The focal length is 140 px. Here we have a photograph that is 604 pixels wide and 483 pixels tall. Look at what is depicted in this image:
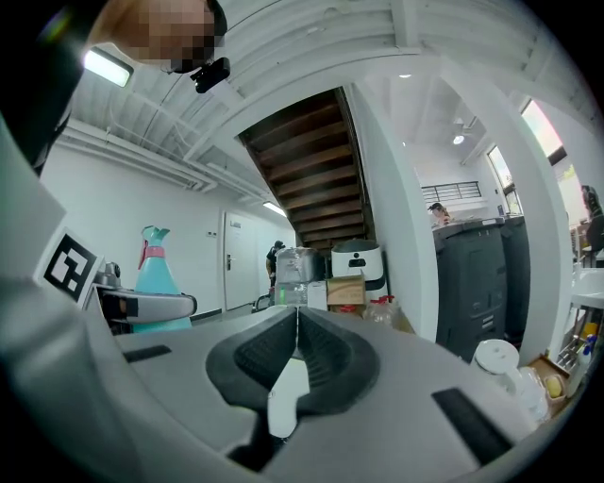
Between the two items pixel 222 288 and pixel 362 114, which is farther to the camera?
pixel 222 288

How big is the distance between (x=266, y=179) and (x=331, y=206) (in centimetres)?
106.4

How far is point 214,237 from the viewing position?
2439 millimetres

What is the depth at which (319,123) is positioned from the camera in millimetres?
1336

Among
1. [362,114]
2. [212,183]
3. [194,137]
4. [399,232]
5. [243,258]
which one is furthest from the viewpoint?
[243,258]

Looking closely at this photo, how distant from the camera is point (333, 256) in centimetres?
150.3

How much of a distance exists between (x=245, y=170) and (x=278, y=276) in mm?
1938

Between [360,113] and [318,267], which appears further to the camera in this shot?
[318,267]

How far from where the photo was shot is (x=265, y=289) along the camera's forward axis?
3.42 metres

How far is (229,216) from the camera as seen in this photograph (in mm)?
2793

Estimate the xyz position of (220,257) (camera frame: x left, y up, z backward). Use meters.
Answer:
(1.548, -0.345, -2.479)

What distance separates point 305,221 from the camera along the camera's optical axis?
2.53 m

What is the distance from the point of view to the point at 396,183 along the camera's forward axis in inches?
28.54

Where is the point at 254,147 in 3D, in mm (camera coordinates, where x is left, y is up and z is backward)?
(618, 1184, -1614)

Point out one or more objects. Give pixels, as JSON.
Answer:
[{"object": "spray bottle", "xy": [158, 278]}]

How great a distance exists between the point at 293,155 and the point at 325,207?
0.93 meters

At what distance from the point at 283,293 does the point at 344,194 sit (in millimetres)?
1515

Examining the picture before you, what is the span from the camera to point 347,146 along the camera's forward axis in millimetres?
1485
